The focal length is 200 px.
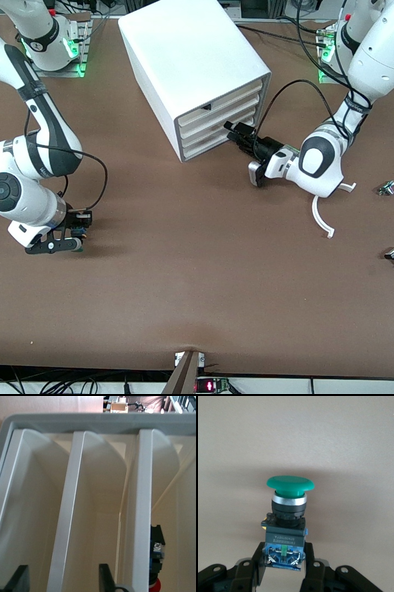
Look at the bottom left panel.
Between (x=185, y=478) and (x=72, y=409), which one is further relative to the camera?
(x=72, y=409)

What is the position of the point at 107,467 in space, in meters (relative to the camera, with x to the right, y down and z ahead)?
(0.012, -0.034, 0.259)

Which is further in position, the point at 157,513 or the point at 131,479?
the point at 157,513

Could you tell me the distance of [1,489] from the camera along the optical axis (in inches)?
7.23

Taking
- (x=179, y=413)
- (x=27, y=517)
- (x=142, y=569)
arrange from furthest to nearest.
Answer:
(x=27, y=517)
(x=179, y=413)
(x=142, y=569)

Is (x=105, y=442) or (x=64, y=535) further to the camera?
(x=105, y=442)

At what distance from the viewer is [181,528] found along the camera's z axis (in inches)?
9.37

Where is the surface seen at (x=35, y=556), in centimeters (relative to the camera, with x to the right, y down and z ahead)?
(-8.9, 8.8, 27.1)

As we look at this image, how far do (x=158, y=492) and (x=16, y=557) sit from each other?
0.693 ft

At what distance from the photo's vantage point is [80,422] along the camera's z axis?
0.662 ft

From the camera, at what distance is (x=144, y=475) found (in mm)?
180

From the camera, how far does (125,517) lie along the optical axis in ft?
0.699

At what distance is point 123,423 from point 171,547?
16.3 cm

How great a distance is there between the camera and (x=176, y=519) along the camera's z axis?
9.99 inches

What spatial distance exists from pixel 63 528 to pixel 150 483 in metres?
0.085

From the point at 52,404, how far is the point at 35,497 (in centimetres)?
19.2

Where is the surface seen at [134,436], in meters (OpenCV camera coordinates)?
(0.037, -0.059, 0.211)

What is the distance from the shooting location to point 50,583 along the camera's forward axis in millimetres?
153

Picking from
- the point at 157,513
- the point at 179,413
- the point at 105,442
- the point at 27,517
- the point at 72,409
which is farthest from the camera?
the point at 72,409

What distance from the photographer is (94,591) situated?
409 mm

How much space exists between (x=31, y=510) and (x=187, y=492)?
18.9 centimetres

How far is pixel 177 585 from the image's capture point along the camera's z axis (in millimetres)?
228
